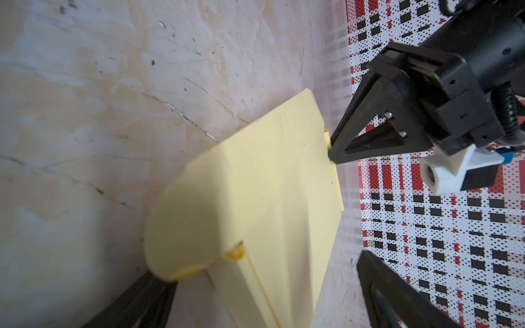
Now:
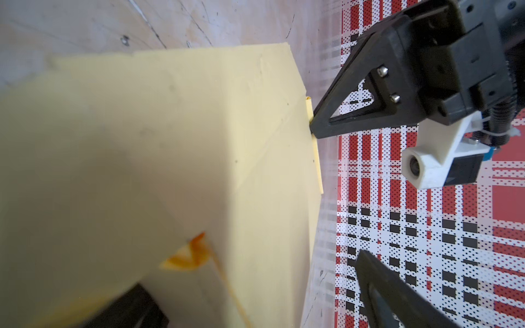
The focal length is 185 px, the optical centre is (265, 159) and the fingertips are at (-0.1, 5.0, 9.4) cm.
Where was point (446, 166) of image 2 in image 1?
[460, 176]
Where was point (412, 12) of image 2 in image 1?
[408, 65]
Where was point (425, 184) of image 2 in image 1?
[441, 192]
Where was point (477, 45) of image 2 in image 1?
[464, 106]
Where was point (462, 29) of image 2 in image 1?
[448, 96]
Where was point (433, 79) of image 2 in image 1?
[435, 119]
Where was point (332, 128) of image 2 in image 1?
[348, 156]
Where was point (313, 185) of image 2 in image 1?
[333, 203]
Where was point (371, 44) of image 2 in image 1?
[375, 95]
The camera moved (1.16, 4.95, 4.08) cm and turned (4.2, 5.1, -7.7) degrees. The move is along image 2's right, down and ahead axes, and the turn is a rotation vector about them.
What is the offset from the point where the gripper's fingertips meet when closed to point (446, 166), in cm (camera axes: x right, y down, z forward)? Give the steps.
In image 1: (460, 176)
Lens distortion: small
Without the rotation = (460, 176) rotated by (-4.2, -5.1, 7.7) degrees = (426, 211)
Shift in y = 211 - 166 = 45 px
Pixels from centre = 211 - 159 = 52 px
Depth = (focal length * move down - pixels from centre * move ahead) / shift = (185 * 4.95 - 52 * 4.08) / 45 = (915.75 - 212.16) / 45 = 703.59 / 45 = 15.6 cm
Right of the camera = (x - centre x) * depth / focal length = (446 - 265) * 15.6 / 185 = 15.3 cm
Down from the camera = (y - centre y) * depth / focal length = (166 - 159) * 15.6 / 185 = 0.6 cm
From the fingertips = (right, down, depth) - fingertips = (15.3, 0.6, 15.6) - (-0.1, 5.0, 9.4) = (15.4, -4.4, 6.2) cm
Between the fingers? no
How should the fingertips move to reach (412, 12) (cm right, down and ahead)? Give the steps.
In image 1: (408, 65)
Lens distortion: small
Without the rotation = (408, 65) rotated by (-4.2, -5.1, 7.7) degrees = (389, 104)
Shift in y = 104 - 12 = 92 px
Pixels from centre = 104 - 159 = -55 px
Depth = (focal length * move down - pixels from centre * move ahead) / shift = (185 * 4.95 - (-55) * 4.08) / 92 = (915.75 - (-224.4)) / 92 = 1140.15 / 92 = 12.4 cm
Right of the camera ≈ 9.9 cm
Down from the camera ≈ -9.3 cm
From the fingertips = (right, down, depth) - fingertips = (9.9, -9.3, 12.4) - (-0.1, 5.0, 9.4) = (10.0, -14.3, 3.0) cm
Between the fingers? no
